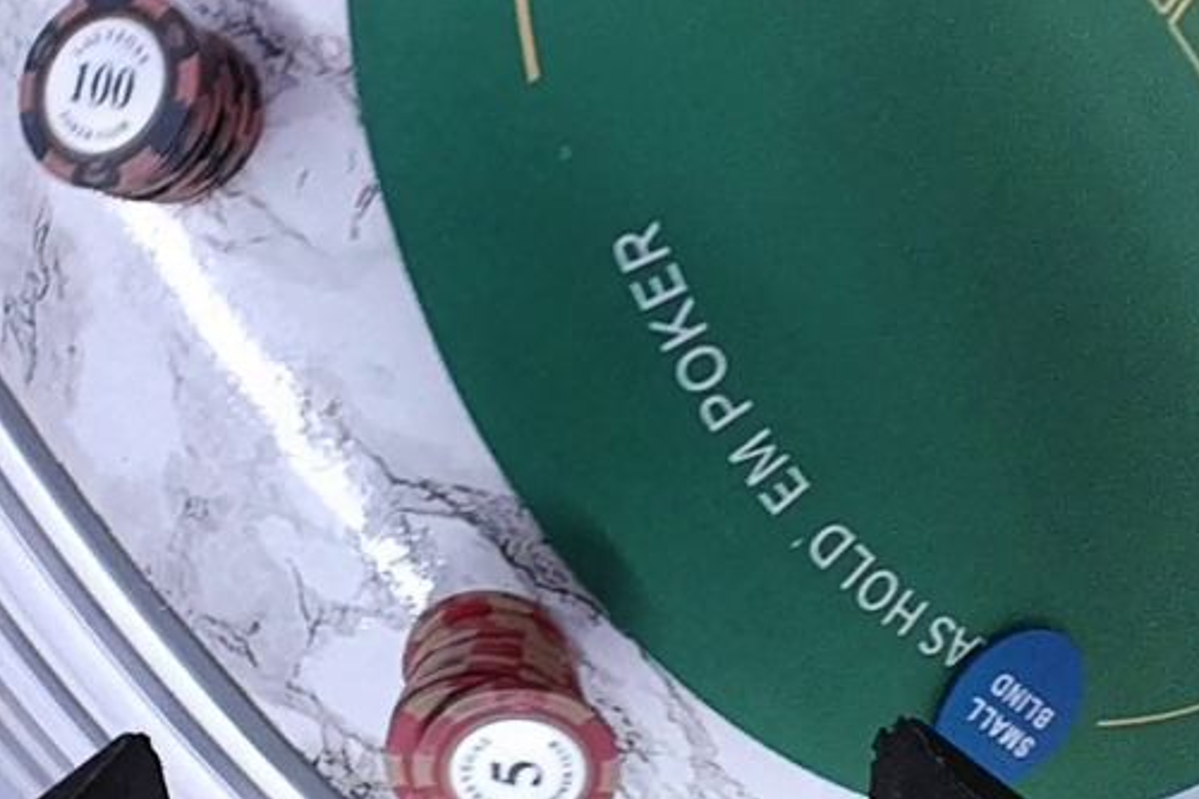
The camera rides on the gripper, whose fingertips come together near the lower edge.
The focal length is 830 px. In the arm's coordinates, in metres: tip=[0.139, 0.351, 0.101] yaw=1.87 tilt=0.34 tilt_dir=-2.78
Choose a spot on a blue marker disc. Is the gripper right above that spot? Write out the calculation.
Blue marker disc: pixel (1008, 709)
Spot straight below the gripper: (527, 557)
Offset right in the image: about 0.128 m
Offset up in the image: about -0.049 m
Image right, in the arm's axes = (cos(yaw), sin(yaw)) = (cos(1.87), sin(1.87)) = (-0.295, 0.956)
Image up, in the arm's axes = (-sin(yaw), cos(yaw)) = (-0.956, -0.295)
Move = offset right * image right + offset up * image up = 0.128 * (-0.295, 0.956) + (-0.049) * (-0.956, -0.295) = (0.009, 0.137) m
Target = tip + move = (0.139, 0.351) + (0.009, 0.137) = (0.148, 0.488) m
Distance to move = sqrt(0.009^2 + 0.137^2) = 0.137 m
Lined up (within 0.02 m)? 0.137 >= 0.02, so no
